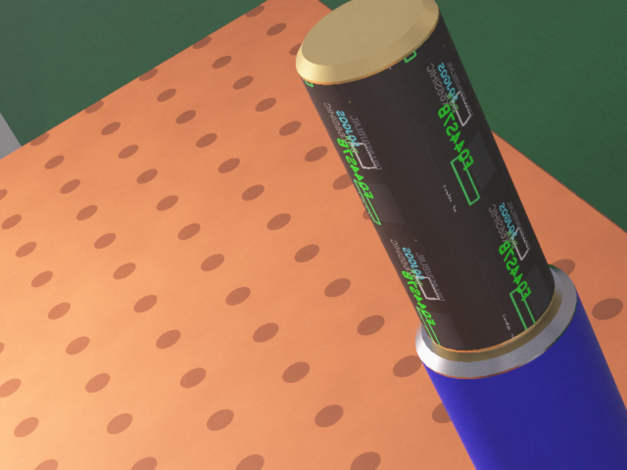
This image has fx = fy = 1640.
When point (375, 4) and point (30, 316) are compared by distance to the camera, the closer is point (375, 4).
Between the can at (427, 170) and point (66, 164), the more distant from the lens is point (66, 164).
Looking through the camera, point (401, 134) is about 55.7cm away.
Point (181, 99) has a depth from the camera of 145.2cm.
